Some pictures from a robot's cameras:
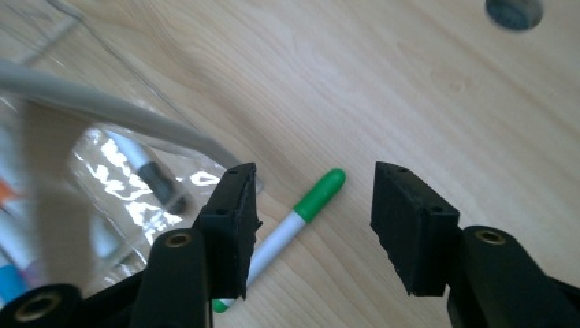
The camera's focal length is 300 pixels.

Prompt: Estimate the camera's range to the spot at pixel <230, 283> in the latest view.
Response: 0.073 m

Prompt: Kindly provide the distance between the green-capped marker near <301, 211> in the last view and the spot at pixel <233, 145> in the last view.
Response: 0.080 m

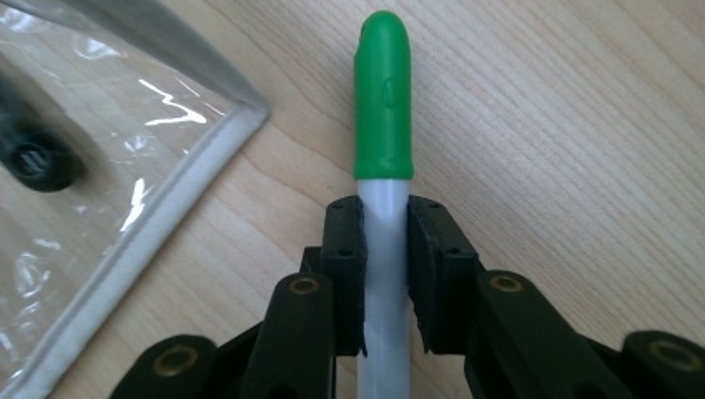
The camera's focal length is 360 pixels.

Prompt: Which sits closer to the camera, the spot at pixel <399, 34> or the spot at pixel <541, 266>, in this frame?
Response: the spot at pixel <399, 34>

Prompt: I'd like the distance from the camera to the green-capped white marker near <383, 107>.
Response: 0.083 m

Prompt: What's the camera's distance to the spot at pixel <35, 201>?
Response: 0.117 m

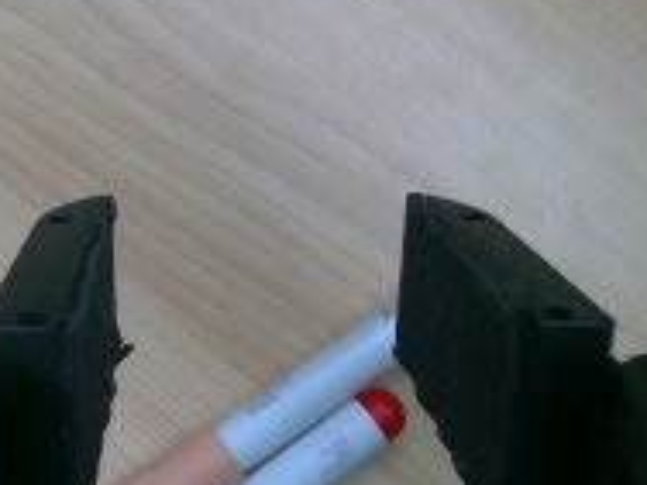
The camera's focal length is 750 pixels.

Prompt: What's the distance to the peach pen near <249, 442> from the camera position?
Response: 0.210 m

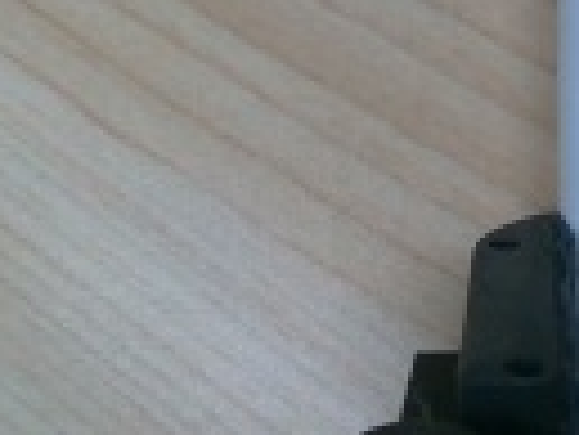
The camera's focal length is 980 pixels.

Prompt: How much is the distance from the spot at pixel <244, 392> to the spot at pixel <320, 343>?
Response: 0.010 m

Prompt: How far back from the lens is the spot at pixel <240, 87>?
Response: 0.116 m

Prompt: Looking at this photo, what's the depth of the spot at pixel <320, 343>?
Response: 0.114 m

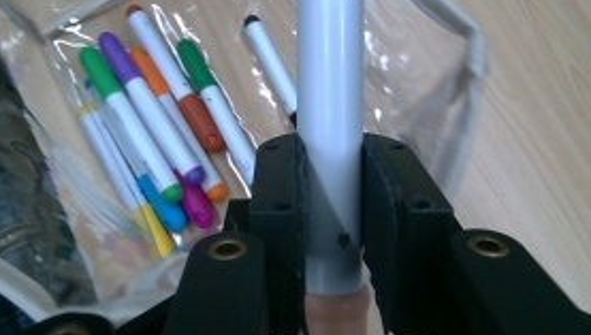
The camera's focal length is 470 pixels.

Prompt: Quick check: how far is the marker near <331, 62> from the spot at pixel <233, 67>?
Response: 0.274 m

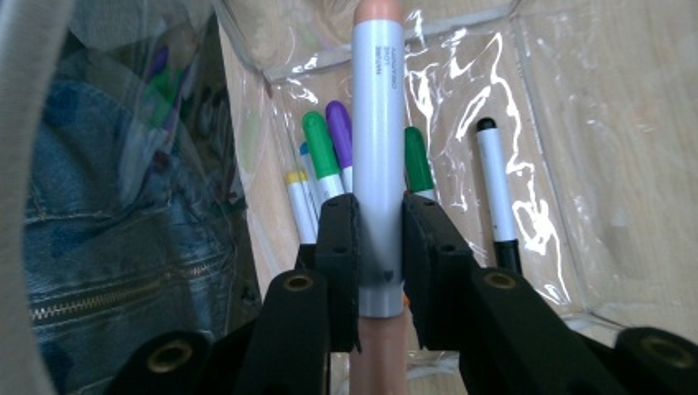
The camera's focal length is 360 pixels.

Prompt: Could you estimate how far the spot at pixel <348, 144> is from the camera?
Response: 0.253 m

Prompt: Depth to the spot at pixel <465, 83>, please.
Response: 0.270 m

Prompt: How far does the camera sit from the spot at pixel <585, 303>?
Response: 0.266 m

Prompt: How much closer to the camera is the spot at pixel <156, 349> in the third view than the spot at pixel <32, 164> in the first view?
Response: 0.033 m

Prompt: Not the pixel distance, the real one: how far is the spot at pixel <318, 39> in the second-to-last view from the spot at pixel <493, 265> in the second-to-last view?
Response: 0.061 m

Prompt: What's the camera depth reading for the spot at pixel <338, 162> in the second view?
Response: 0.115 m

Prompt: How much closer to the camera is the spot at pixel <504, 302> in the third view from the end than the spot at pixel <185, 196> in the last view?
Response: 0.215 m

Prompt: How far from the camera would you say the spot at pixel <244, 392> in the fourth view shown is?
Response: 0.116 m

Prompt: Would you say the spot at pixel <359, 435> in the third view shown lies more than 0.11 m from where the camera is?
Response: yes

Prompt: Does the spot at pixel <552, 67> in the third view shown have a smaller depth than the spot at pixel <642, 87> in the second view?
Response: no

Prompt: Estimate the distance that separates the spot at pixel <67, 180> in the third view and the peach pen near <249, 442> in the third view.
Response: 0.092 m

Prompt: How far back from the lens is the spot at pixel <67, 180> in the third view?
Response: 0.214 m

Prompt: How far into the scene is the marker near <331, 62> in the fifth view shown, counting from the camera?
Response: 0.103 m

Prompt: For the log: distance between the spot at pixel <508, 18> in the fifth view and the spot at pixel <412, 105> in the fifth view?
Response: 0.122 m

